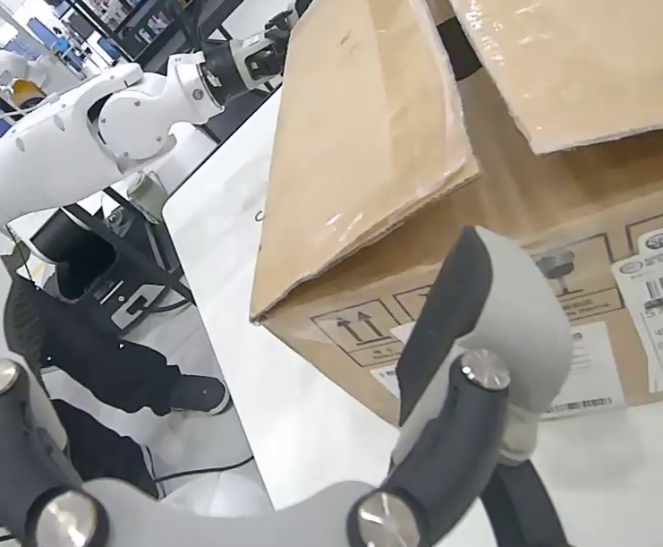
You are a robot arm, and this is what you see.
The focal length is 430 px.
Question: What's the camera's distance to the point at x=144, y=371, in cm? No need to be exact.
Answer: 105cm

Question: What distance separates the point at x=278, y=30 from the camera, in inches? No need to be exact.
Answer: 16in

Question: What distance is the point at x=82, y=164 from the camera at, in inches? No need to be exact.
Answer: 17in

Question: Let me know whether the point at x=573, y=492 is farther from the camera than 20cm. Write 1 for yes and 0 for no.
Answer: 1

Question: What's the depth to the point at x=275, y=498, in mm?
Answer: 331mm

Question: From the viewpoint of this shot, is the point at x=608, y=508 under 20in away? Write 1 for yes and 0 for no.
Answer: 1

